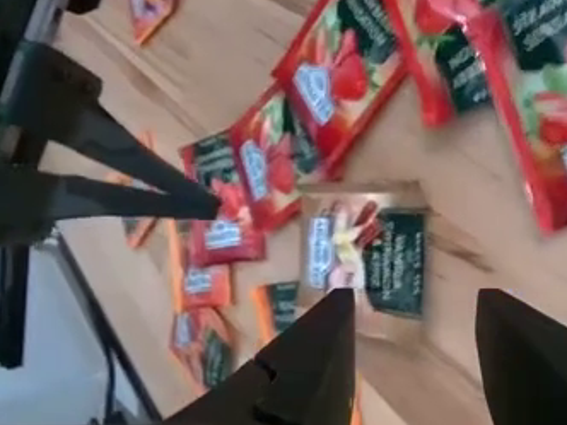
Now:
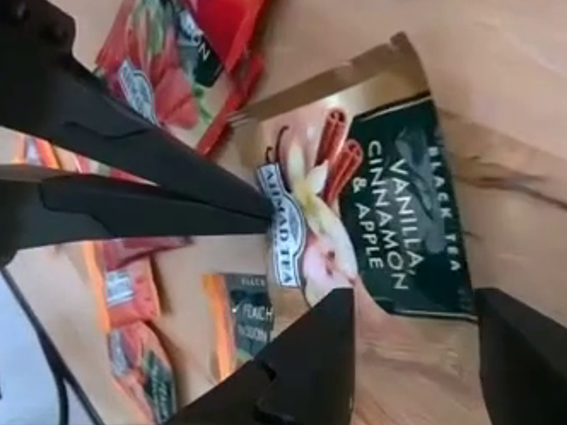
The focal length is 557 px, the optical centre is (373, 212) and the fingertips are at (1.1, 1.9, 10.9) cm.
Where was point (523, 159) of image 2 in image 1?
[472, 245]
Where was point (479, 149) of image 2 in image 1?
[452, 236]
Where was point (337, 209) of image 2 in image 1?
[360, 252]
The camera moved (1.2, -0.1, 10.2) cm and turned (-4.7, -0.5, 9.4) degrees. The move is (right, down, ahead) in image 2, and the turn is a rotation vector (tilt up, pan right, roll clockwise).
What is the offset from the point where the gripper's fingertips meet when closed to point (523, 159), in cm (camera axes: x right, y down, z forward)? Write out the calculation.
Match in image 1: (472, 245)
Lens distortion: small
Corrected for the turn = (472, 245) rotated by (4.7, 0.5, -9.4) degrees = (477, 182)
Shift in x = 477 − 523 = -46 px
Pixels from centre = 477 − 373 = 104 px
Depth = (focal length × move right − pixels from centre × move ahead) / shift = (557 × 1.2 − 104 × 10.2) / (-46) = (668.4 − 1060.8) / (-46) = -392.4 / (-46) = 8.5 cm
Right of the camera = (x − centre x) × depth / focal length = (523 − 373) × 8.5 / 557 = 2.3 cm
Down from the camera = (y − centre y) × depth / focal length = (159 − 212) × 8.5 / 557 = -0.8 cm
Offset = (right, down, depth) − fingertips = (2.3, -0.8, 8.5) − (1.1, 1.9, 10.9) = (1.2, -2.7, -2.4) cm
Would closing now pinch that exact spot? no
